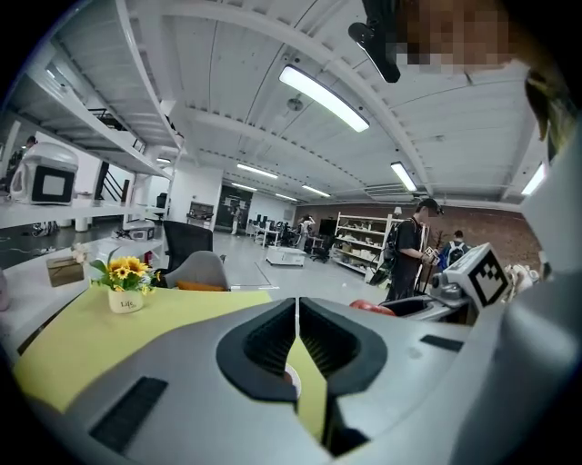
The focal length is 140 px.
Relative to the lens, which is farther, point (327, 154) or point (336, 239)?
point (336, 239)

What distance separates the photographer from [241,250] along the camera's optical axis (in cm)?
420.4

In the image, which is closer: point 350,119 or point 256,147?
point 350,119

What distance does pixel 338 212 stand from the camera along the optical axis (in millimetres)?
4979

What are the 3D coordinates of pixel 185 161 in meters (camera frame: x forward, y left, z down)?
(3.927, 3.872, -2.558)

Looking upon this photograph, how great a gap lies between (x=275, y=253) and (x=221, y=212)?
3024 mm

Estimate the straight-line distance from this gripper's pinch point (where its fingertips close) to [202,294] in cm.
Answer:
60.9

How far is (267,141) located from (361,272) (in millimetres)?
4303

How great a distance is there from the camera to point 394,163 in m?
1.993

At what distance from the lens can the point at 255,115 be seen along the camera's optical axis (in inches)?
80.04

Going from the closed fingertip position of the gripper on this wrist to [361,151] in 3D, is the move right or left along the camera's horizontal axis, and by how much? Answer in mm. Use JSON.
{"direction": "right", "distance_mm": 1447}

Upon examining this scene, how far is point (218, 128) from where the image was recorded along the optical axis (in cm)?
246.4

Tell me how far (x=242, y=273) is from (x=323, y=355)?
2.837 metres

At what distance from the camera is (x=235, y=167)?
4521 millimetres

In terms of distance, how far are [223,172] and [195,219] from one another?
2.043 metres

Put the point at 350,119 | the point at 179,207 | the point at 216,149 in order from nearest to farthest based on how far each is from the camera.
the point at 350,119 → the point at 216,149 → the point at 179,207

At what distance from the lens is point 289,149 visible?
284.5 cm

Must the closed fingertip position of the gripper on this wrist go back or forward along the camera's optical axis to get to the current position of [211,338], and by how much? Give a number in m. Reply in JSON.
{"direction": "back", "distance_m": 0.058}

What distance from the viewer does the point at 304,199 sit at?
5344 millimetres

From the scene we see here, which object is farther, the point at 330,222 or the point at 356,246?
the point at 330,222

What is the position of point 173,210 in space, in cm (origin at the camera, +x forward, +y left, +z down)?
(396.8, 425.8, -75.9)

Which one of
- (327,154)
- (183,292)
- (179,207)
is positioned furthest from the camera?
(179,207)

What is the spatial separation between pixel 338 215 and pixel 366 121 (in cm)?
368.8

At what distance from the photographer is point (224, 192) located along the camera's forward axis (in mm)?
4919

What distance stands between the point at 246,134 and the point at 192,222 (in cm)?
372.1

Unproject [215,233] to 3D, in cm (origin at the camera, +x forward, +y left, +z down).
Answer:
(510.1, 308.1, 9.7)

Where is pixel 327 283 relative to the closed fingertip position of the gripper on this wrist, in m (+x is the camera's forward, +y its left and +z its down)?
(2.829, -0.782, 1.132)
